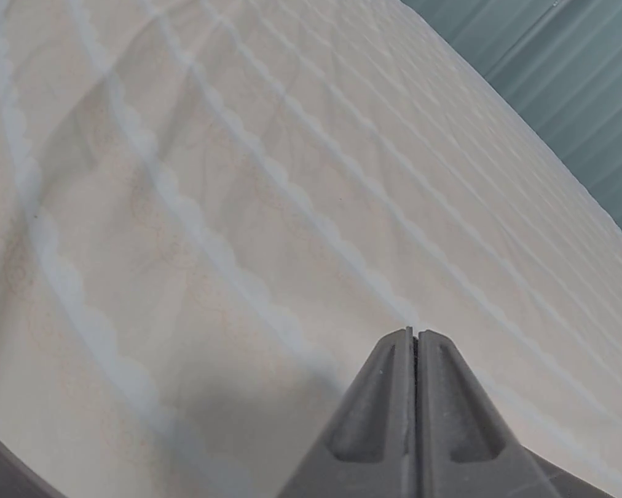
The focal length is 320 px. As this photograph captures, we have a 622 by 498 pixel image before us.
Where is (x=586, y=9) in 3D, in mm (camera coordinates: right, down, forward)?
(991, -879, 665)

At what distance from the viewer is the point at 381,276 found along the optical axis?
0.241 m

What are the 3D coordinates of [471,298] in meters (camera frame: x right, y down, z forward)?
(0.141, 0.051, 0.270)

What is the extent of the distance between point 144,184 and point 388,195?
201mm

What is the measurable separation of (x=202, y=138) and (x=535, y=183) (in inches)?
24.11

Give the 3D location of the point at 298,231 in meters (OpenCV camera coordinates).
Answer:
(-0.009, -0.012, 0.229)

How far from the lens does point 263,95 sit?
0.283m

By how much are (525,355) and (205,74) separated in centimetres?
39.1

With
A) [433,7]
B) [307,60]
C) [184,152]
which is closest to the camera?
[184,152]

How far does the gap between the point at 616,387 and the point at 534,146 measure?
677 mm

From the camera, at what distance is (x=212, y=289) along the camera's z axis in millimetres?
184

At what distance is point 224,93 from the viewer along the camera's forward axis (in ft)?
0.851

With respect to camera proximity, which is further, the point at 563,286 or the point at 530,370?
the point at 563,286

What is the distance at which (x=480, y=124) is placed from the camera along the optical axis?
0.544m

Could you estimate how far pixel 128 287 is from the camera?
0.541ft

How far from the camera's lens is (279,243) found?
217mm

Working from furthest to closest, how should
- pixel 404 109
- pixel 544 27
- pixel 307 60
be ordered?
1. pixel 544 27
2. pixel 404 109
3. pixel 307 60

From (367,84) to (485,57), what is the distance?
41.77 inches

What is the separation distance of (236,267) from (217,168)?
2.85 inches

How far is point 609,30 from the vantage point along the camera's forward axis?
25.60 inches

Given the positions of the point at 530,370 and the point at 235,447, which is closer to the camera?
the point at 235,447

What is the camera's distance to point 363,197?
0.275 m
